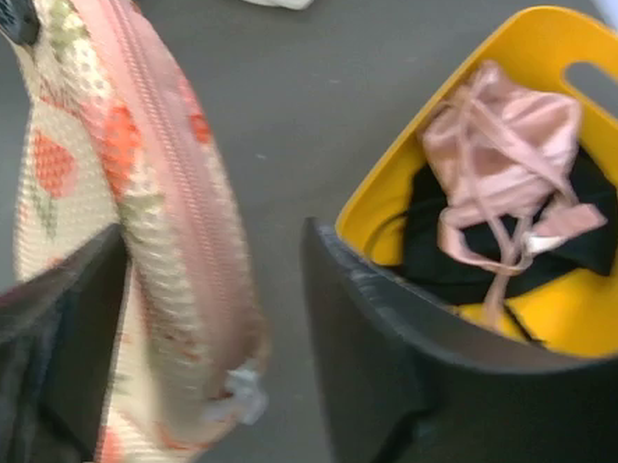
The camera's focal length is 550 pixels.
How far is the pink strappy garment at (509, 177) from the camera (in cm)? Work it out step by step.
Real size ~ 15.9 cm
Edge pixels: (485, 62), (528, 265)
Apparent size = sqrt((528 - 485)**2 + (265 - 62)**2) = 208 px
Distance from the camera = focal length * real size / apparent size = 550 * 15.9 / 208 = 42.0 cm
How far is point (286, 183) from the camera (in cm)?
47.2
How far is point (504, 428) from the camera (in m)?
0.052
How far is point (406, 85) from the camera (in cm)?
52.3
